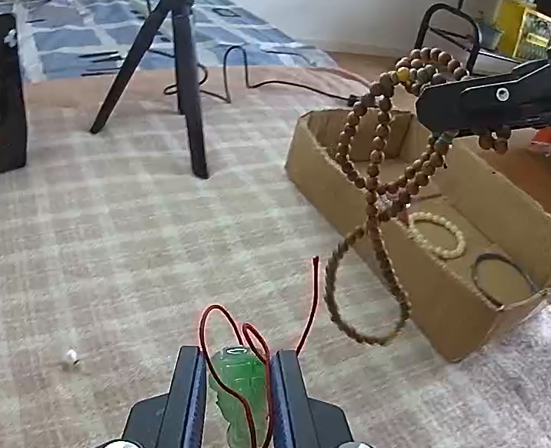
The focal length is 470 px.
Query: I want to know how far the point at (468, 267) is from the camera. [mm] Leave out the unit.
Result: 401
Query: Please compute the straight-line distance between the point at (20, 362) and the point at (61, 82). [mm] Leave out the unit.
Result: 420
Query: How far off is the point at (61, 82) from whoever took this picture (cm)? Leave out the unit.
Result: 54.5
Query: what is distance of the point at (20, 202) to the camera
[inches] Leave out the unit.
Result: 13.9
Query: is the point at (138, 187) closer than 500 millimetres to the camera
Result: Yep.
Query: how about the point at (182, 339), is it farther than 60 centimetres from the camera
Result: Nope.
